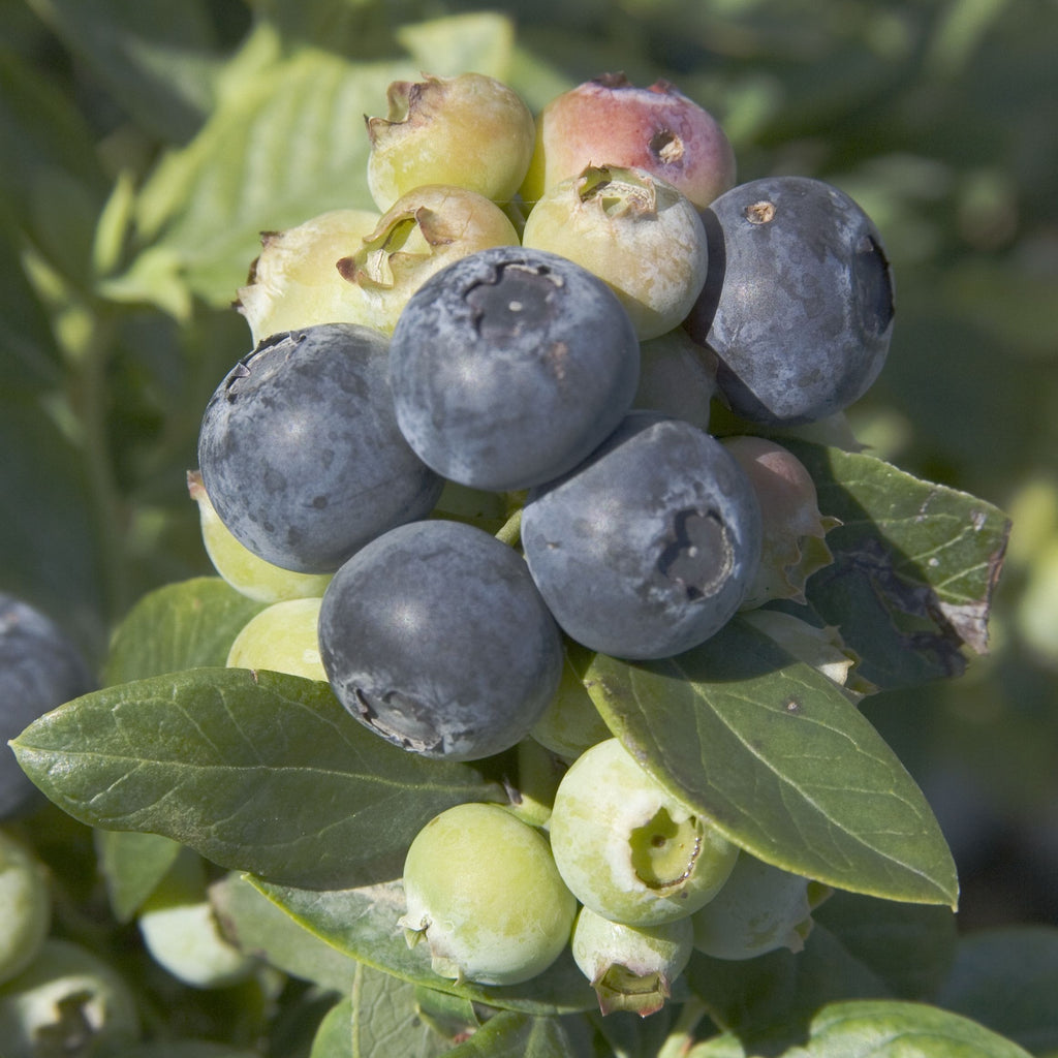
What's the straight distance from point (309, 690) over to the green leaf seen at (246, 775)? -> distance from point (309, 690) to the green leaf seen at (246, 775) is roughly 7 mm
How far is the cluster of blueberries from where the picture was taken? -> In this image, the depth of the cluster of blueberries is roughly 111 mm.
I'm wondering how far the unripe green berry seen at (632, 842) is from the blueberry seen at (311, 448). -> Going straight from the blueberry seen at (311, 448) to the unripe green berry seen at (632, 842) covers 32 mm.
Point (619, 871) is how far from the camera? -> From the lens, point (619, 871) is about 118 mm away.
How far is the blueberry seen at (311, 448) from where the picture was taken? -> The blueberry seen at (311, 448) sits 116 mm from the camera.
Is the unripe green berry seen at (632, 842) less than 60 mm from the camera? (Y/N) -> N
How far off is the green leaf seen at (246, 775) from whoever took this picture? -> Measured from the camera, the green leaf seen at (246, 775) is 121 mm away.
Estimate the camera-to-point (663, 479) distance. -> Seen from the camera, point (663, 479) lies at a depth of 113 mm.
